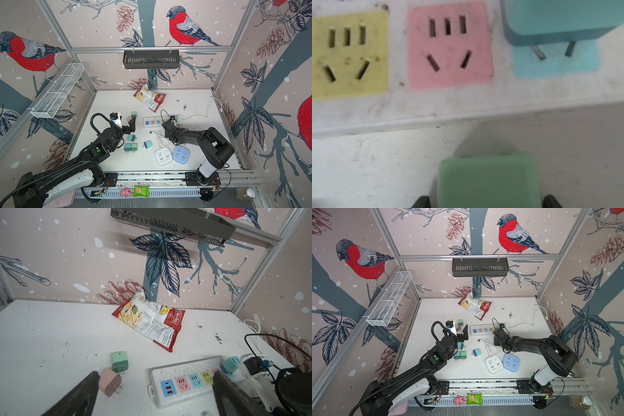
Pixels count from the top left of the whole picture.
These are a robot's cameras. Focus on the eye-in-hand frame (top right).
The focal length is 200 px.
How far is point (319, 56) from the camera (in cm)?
8.1
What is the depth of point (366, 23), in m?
0.08
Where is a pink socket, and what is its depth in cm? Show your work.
Location: (450, 43)
Endpoints: (408, 49), (491, 40)
Size in the image = √((491 - 408)² + (49 - 40)²) = 83 px
True size ≈ 3.4 cm
Distance = focal length · true size / size in the image = 200 · 3.4 / 83 = 8.2 cm
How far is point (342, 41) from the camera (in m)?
0.08
